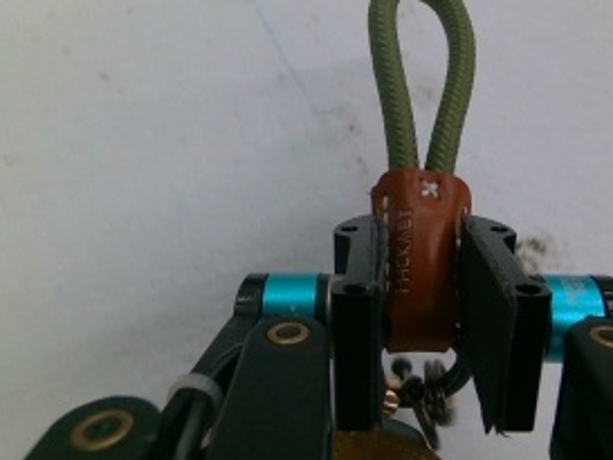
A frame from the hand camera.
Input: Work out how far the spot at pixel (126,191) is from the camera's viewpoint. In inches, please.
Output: roughly 6.3 inches
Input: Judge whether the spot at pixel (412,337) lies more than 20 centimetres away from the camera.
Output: no
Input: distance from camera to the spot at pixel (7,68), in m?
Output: roughly 0.175 metres
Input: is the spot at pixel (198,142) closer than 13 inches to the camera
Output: yes
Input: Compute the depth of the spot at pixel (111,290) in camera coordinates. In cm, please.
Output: roughly 14.7 centimetres
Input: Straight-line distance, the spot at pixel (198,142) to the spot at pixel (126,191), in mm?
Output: roughly 28 millimetres
